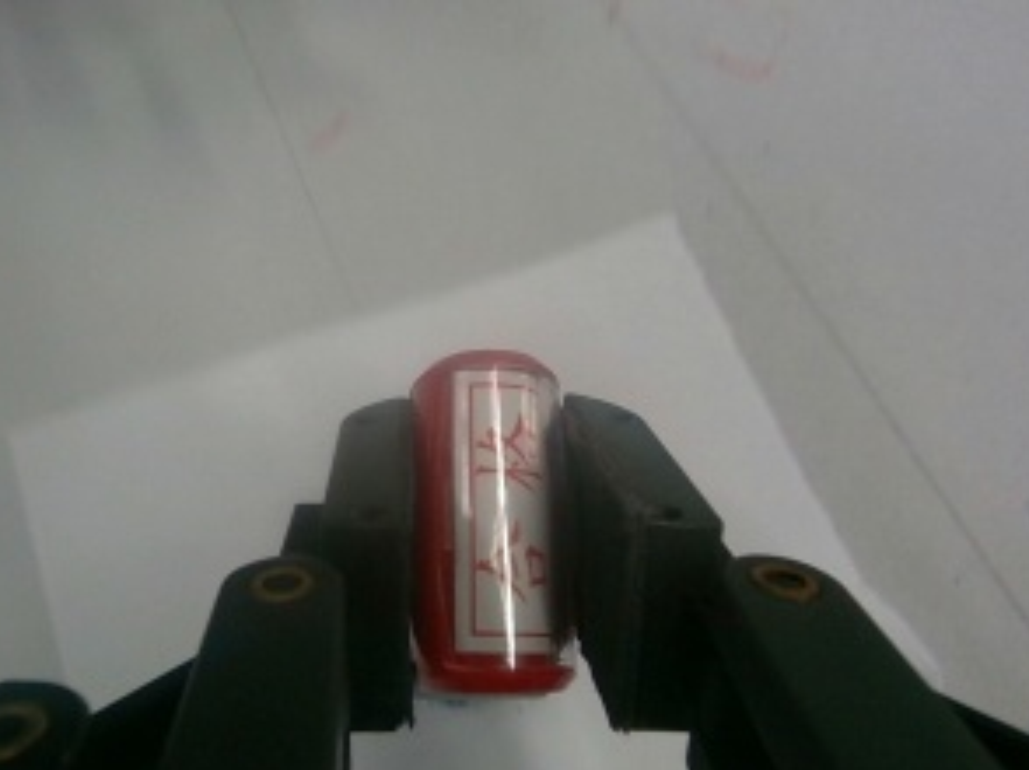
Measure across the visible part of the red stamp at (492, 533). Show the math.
True span ~ 4.1 cm
Edge pixels: (490, 351), (495, 694)
Span in the image = sqrt((495 - 490)**2 + (694 - 351)**2) = 343 px
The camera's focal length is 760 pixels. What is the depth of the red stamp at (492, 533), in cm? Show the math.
Distance = focal length * true span / span in the image = 760 * 4.1 / 343 = 9.1 cm
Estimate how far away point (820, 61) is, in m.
0.189
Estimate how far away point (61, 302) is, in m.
0.166
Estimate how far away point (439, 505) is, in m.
0.090
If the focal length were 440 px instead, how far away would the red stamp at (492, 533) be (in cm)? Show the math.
Distance = focal length * true span / span in the image = 440 * 4.1 / 343 = 5.3 cm
